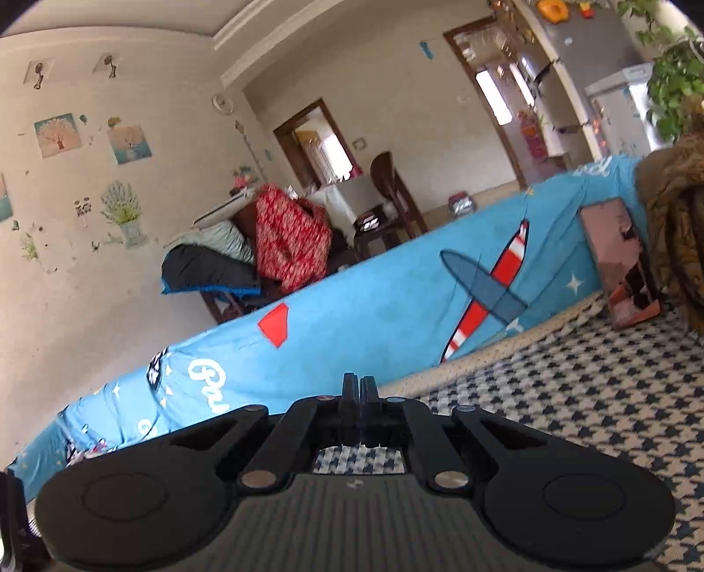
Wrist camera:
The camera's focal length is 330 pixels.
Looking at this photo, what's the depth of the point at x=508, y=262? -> 15.0 in.
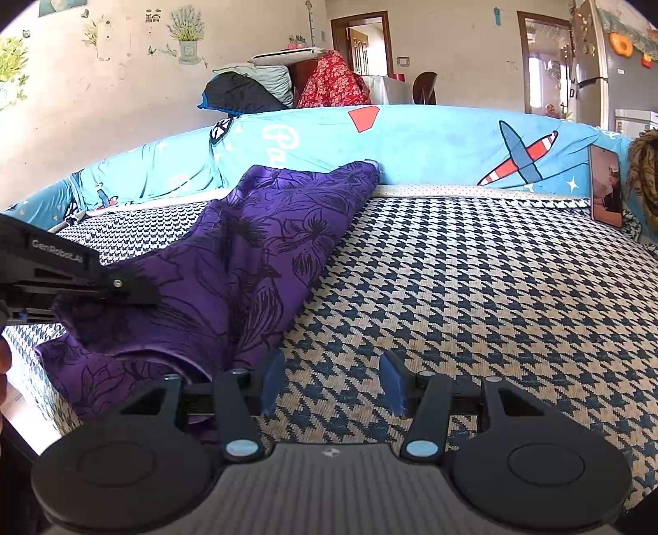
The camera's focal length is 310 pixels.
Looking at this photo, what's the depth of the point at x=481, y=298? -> 10.2 in.
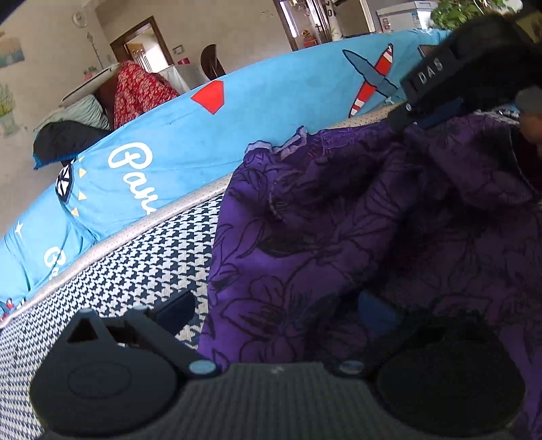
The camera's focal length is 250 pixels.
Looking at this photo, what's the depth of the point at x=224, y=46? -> 114.4 in.
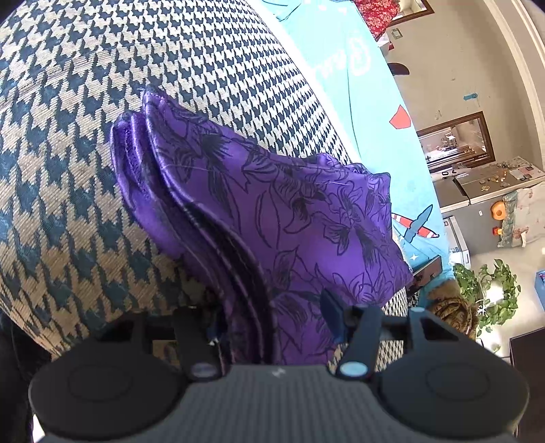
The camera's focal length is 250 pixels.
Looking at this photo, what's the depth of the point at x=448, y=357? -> 2.2 in.
